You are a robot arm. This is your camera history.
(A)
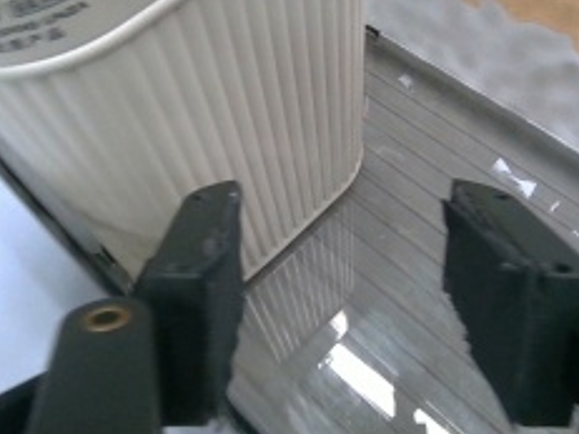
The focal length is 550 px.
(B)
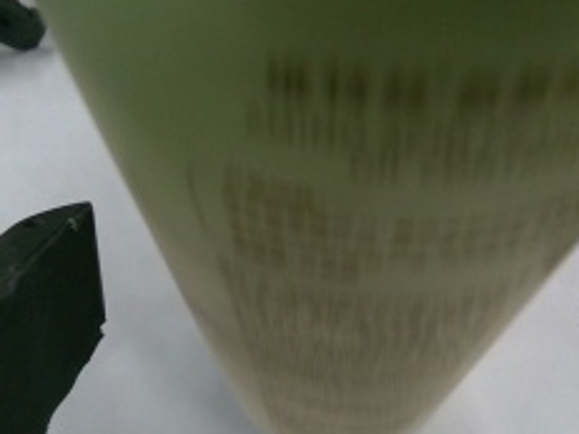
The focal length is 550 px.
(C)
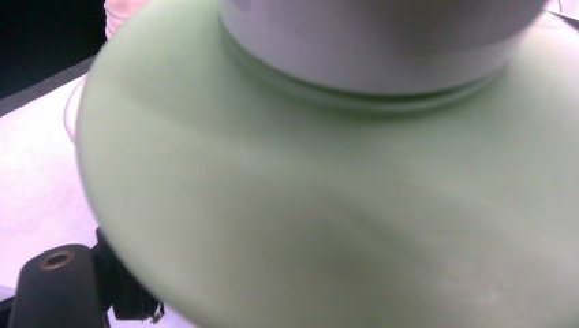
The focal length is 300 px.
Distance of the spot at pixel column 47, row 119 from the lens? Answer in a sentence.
By my estimate, the spot at pixel column 47, row 119 is 0.351 metres from the camera.

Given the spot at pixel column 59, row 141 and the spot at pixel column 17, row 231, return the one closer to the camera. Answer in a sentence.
Of the spot at pixel column 59, row 141 and the spot at pixel column 17, row 231, the one in front from the camera's view is the spot at pixel column 17, row 231.

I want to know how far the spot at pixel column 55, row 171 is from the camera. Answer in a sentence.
From the viewpoint of this photo, the spot at pixel column 55, row 171 is 0.312 metres away.

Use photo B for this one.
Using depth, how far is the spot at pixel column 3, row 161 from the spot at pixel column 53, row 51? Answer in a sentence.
The 3D distance between the spot at pixel column 3, row 161 and the spot at pixel column 53, row 51 comes to 0.070 metres.

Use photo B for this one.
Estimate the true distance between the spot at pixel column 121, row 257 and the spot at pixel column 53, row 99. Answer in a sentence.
Measured in 3D, the distance from the spot at pixel column 121, row 257 to the spot at pixel column 53, row 99 is 0.098 metres.

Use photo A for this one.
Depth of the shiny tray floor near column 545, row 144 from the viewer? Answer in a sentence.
The shiny tray floor near column 545, row 144 appears at a camera distance of 0.202 metres.

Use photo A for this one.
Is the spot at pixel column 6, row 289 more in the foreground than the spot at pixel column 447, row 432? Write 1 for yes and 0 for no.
0

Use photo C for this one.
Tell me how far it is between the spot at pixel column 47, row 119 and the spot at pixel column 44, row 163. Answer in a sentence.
The straight-line distance between the spot at pixel column 47, row 119 and the spot at pixel column 44, row 163 is 0.067 metres.

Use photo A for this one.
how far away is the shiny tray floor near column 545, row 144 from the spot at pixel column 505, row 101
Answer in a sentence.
The distance from the spot at pixel column 505, row 101 to the shiny tray floor near column 545, row 144 is 0.023 metres.

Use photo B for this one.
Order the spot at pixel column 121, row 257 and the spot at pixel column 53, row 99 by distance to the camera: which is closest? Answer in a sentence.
The spot at pixel column 121, row 257 and the spot at pixel column 53, row 99 differ in depth, and the closer of them is the spot at pixel column 121, row 257.

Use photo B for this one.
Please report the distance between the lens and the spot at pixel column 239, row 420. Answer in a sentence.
The depth of the spot at pixel column 239, row 420 is 0.180 metres.

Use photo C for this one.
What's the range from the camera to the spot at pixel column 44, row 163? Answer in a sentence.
The distance between the lens and the spot at pixel column 44, row 163 is 0.317 metres.

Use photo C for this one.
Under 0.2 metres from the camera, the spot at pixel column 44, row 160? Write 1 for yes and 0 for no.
0

